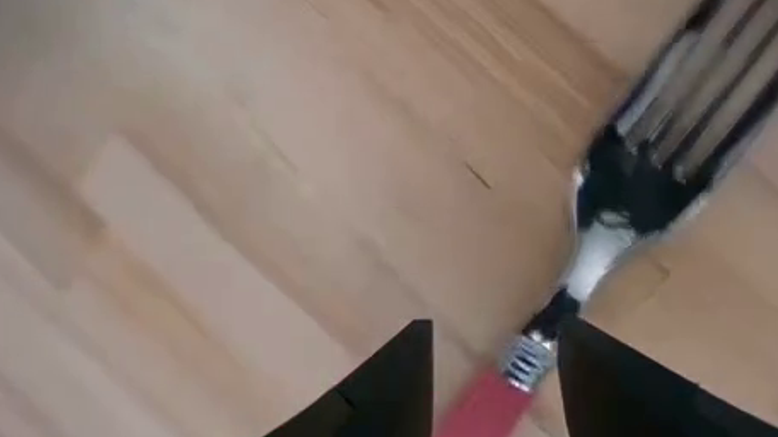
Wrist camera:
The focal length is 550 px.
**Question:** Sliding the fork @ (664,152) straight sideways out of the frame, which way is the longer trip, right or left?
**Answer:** left

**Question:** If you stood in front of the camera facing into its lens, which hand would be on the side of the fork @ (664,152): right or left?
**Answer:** left

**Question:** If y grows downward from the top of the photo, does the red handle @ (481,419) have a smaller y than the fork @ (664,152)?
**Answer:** no

